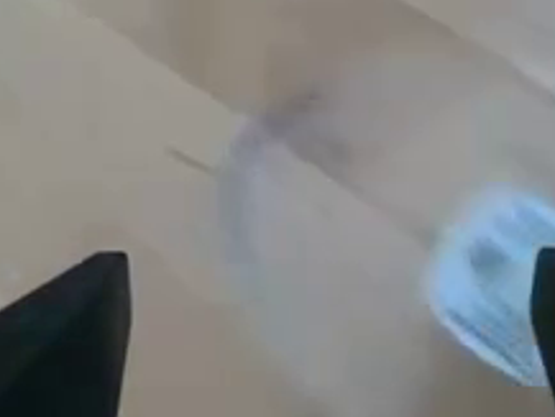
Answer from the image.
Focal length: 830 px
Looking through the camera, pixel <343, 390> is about 201 millimetres away.
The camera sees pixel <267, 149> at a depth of 218 millimetres.
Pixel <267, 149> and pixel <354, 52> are 34 millimetres apart.
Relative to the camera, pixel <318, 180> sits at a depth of 212 millimetres.
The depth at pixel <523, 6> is 198 millimetres.
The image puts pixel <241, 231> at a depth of 218 millimetres.
